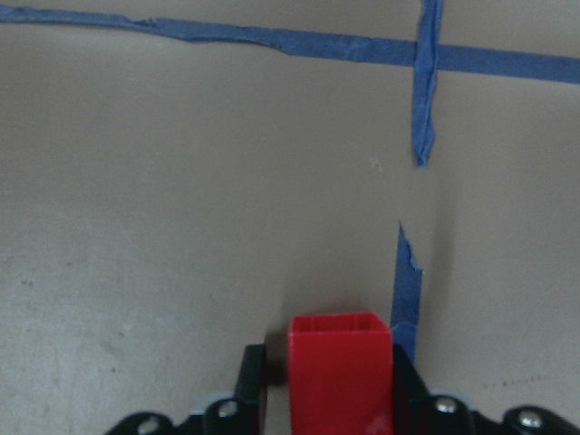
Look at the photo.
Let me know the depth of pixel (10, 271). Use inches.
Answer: That's 6.5 inches.
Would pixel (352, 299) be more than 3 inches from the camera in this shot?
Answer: Yep
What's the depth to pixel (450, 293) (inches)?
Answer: Looks like 6.2 inches.
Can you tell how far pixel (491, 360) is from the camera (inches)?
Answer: 6.2 inches.
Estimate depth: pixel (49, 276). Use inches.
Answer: 6.4 inches.
